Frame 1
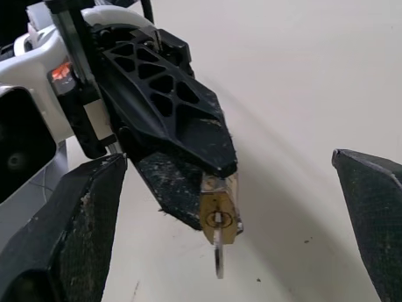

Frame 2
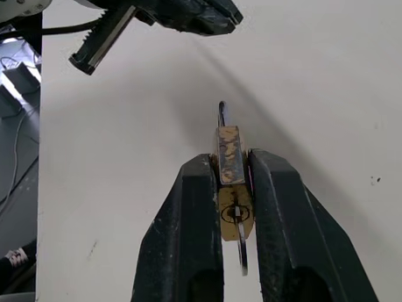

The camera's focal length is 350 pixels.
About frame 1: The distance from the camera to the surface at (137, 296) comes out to 23cm.
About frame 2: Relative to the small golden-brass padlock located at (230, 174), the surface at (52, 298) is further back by 12cm.
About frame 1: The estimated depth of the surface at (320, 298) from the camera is 18cm.
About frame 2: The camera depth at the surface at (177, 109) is 29cm.
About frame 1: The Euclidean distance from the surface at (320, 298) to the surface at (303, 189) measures 7cm.
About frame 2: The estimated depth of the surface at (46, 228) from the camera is 24cm.
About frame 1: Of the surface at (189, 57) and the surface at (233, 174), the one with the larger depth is the surface at (189, 57).
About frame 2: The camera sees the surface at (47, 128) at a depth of 32cm.
